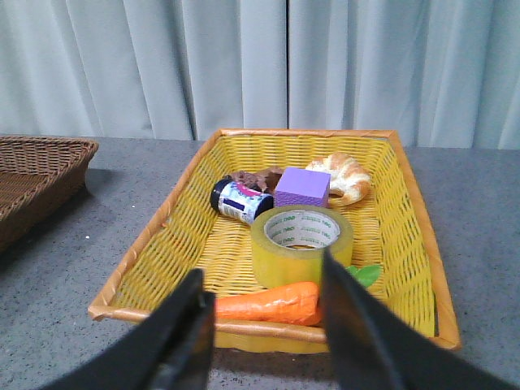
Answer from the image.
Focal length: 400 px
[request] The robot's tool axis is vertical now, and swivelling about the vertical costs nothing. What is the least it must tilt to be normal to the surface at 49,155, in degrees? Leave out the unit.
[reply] 73
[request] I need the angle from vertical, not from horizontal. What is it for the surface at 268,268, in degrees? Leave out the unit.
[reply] 8
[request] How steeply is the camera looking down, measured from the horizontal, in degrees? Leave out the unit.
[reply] 30
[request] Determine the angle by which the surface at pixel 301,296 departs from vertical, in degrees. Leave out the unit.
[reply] 87
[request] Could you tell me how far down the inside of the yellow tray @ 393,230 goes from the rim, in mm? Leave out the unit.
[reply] 75
